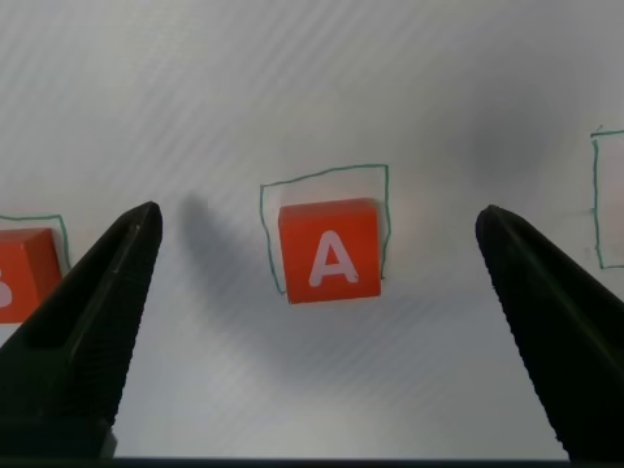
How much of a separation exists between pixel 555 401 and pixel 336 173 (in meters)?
0.08

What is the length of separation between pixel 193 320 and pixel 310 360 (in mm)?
46

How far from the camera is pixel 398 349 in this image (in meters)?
0.16

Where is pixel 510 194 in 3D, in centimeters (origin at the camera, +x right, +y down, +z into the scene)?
(6.4, -1.3, 14.1)

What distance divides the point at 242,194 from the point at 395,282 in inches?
2.41

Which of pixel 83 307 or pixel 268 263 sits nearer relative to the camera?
pixel 83 307

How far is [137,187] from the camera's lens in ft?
0.44

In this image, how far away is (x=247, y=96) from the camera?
0.13m

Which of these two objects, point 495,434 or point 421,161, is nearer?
point 421,161

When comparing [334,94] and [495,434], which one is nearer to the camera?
[334,94]

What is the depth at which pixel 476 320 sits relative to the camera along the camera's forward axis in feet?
0.51

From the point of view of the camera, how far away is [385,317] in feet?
0.50

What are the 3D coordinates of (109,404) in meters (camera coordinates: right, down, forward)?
(-0.042, 0.036, 0.084)

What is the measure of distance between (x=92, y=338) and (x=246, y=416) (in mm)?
102

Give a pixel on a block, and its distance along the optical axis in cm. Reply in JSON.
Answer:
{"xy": [329, 250], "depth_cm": 12.8}

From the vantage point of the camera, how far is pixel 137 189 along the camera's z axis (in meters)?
0.14

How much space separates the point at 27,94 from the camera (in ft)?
0.41

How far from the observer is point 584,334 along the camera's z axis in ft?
0.27
